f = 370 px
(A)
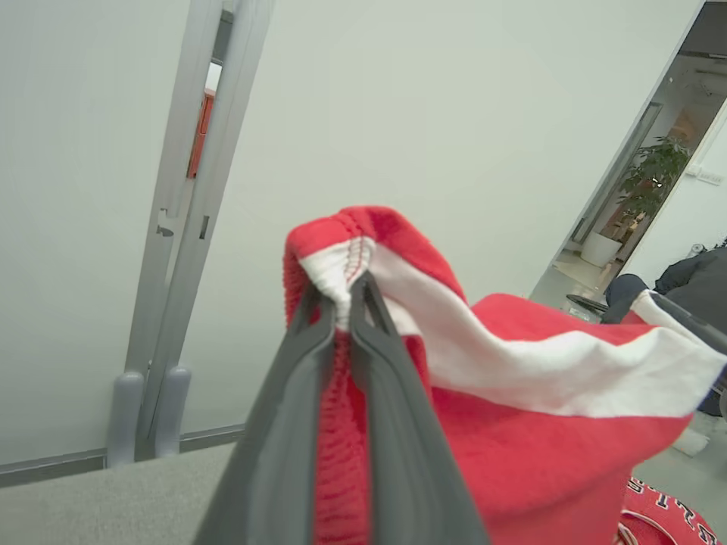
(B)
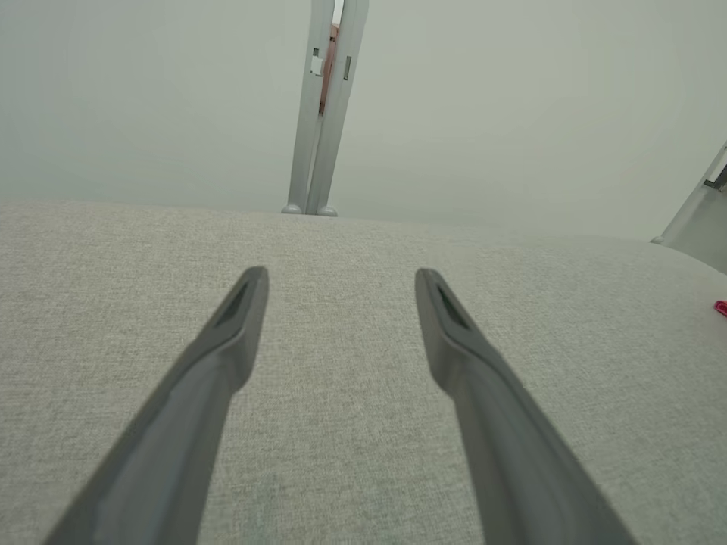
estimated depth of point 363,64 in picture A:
49.1 cm
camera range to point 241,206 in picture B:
65.5 cm
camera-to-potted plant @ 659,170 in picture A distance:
379.3 cm
